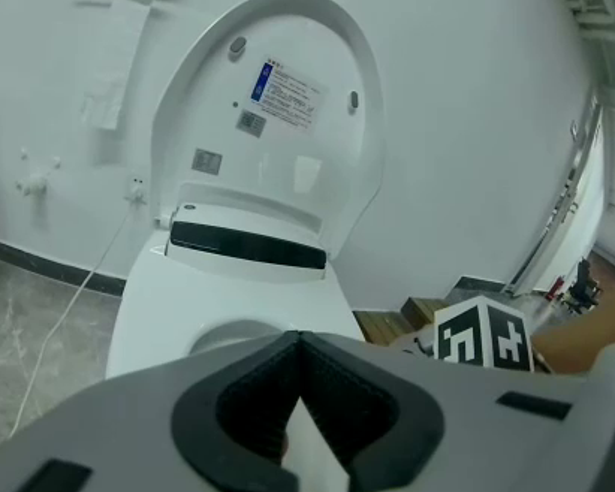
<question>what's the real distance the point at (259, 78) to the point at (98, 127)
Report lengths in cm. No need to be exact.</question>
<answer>The Euclidean distance from the point at (259, 78) to the point at (98, 127) measures 47 cm.</answer>
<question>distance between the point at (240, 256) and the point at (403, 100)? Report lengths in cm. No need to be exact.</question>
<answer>As the crow flies, the point at (240, 256) to the point at (403, 100) is 69 cm.</answer>
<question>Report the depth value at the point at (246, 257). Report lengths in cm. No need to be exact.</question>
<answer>From the look of it, the point at (246, 257) is 37 cm from the camera.</answer>
